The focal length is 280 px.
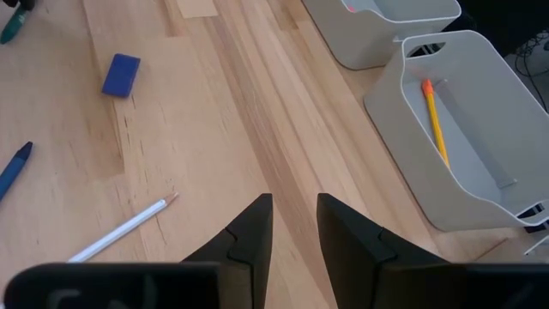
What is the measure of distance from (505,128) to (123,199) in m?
0.401

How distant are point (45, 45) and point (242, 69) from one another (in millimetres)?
183

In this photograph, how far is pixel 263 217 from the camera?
0.082m

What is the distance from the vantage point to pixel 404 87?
0.358 m

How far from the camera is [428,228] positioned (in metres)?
0.285

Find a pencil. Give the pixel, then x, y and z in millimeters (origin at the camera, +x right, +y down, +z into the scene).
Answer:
[435,121], at (200, -43, 337)

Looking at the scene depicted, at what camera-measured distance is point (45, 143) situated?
0.218 metres

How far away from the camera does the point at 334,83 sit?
1.090 ft

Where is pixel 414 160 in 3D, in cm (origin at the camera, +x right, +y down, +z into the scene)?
(14.4, 0.3, 27.9)

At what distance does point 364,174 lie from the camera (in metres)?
0.290

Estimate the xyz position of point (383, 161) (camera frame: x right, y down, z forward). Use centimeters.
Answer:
(12.2, 0.6, 30.4)

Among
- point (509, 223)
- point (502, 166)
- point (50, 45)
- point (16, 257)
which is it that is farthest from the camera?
point (502, 166)

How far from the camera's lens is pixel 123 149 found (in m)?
0.233

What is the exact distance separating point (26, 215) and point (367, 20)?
34.1cm

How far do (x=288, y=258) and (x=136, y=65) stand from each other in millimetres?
225

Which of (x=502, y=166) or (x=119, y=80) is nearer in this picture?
(x=119, y=80)

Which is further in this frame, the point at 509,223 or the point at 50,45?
the point at 50,45

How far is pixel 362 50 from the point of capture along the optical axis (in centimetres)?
31.5
